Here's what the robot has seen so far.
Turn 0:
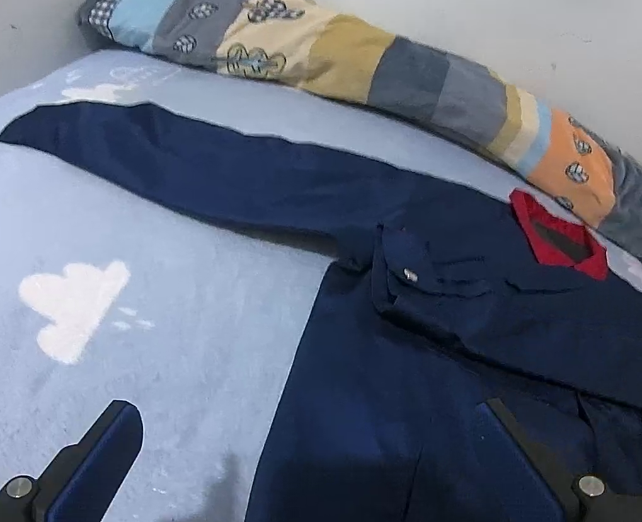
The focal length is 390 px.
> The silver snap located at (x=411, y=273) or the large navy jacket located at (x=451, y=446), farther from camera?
The silver snap.
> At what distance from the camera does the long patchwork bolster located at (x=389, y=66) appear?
22.6 in.
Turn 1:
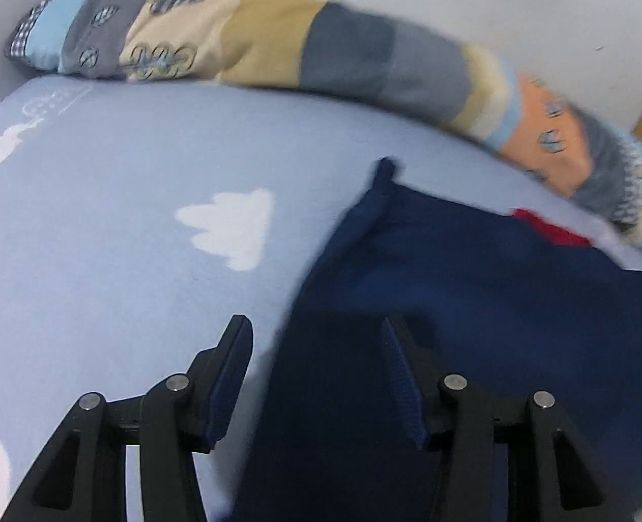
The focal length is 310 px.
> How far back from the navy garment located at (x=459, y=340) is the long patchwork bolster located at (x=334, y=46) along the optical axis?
5.6 in.
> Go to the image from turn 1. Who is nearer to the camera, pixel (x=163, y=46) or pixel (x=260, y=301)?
Pixel (x=260, y=301).
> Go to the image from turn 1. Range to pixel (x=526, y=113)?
14.8 in.
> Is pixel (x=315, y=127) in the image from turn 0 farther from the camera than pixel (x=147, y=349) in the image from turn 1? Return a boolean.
True
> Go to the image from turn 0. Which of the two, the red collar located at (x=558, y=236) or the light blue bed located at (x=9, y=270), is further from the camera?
The red collar.
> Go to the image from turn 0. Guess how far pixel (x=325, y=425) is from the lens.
8.3 in.
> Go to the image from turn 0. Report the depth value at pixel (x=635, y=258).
22.1 in.
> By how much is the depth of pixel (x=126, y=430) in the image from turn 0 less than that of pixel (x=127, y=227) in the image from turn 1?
6.6 in.
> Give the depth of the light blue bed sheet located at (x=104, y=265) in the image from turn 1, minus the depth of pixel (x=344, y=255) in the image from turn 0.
-3.8 in.
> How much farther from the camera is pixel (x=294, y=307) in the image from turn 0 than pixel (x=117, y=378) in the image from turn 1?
4.3 in.
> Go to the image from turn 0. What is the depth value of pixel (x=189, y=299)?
10.8 in.
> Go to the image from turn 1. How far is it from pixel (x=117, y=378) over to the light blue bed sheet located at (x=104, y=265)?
4.1 in.
